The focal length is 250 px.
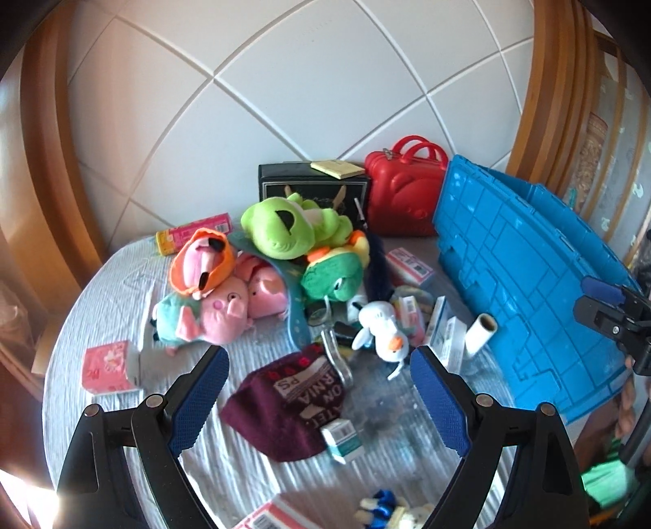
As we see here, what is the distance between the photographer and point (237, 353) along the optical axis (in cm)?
42.1

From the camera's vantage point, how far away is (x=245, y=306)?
0.413 m

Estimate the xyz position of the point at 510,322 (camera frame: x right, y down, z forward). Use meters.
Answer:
(0.339, 0.080, 0.352)

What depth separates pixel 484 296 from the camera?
427mm

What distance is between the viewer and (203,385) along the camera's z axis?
0.282 ft

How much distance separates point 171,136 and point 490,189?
76.3 centimetres

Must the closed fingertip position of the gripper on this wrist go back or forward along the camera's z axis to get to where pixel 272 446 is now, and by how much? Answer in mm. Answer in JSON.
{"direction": "forward", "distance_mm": 156}

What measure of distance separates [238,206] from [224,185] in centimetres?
8.2

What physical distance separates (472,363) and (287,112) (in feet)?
2.424

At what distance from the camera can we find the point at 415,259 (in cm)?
58.2

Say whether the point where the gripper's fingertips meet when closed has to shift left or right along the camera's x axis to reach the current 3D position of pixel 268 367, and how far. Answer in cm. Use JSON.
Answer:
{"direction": "left", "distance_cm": 8.1}

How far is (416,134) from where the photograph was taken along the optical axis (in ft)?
2.150

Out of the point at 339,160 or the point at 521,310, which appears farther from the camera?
the point at 339,160

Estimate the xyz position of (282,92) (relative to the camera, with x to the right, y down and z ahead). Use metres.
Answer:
(-0.098, -0.471, 0.505)

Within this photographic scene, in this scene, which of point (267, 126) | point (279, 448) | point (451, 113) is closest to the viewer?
point (279, 448)

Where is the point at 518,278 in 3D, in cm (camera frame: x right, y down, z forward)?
(33.9, 0.1, 33.4)

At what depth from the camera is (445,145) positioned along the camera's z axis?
0.696 meters

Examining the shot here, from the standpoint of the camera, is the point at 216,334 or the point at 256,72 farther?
the point at 256,72

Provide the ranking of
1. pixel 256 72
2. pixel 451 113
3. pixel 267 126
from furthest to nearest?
pixel 451 113 > pixel 267 126 > pixel 256 72

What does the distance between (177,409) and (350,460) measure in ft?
1.007

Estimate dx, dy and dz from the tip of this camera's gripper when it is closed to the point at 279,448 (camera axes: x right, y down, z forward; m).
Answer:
(-0.058, 0.200, 0.157)

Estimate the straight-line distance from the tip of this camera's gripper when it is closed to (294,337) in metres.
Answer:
0.283

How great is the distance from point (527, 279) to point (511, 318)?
0.080 m

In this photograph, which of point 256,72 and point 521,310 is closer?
point 521,310

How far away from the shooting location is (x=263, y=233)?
1.284 ft

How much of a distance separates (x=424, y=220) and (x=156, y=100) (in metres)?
0.809

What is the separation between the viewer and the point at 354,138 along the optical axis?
63.8 cm
